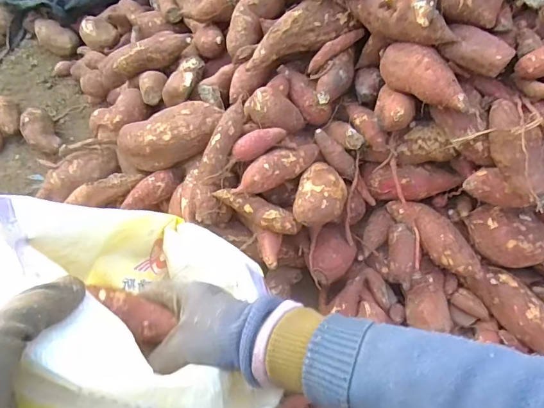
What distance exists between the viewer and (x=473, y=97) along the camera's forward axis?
54.0 cm

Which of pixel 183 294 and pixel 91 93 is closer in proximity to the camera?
pixel 183 294

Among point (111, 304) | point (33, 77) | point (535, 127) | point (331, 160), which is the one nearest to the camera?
point (111, 304)

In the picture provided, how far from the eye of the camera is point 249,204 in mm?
605

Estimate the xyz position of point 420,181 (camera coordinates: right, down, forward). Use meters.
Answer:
(0.226, -0.034, 0.643)

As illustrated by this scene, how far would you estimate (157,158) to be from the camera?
669 millimetres

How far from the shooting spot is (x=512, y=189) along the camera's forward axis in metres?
0.532

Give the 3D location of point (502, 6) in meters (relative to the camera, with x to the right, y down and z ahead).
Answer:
(0.274, -0.235, 0.503)

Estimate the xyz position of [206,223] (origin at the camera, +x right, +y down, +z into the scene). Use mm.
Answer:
(-96, 29, 620)

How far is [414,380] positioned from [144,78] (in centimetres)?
63.7

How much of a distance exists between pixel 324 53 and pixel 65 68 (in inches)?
28.63

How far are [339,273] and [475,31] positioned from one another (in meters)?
0.376

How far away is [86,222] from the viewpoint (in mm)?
475

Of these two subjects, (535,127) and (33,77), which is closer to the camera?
(535,127)

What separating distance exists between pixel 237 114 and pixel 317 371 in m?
0.397

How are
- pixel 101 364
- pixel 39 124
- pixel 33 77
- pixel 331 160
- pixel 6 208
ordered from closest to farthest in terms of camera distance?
pixel 101 364, pixel 6 208, pixel 331 160, pixel 39 124, pixel 33 77

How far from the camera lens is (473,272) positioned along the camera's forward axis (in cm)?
61.0

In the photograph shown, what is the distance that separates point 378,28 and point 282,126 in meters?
0.180

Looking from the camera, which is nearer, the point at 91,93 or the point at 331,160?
the point at 331,160

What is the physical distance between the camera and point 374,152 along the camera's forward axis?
0.647m

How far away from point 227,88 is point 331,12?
19.9 cm

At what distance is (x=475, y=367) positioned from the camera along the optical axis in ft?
0.833

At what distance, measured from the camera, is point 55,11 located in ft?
3.390
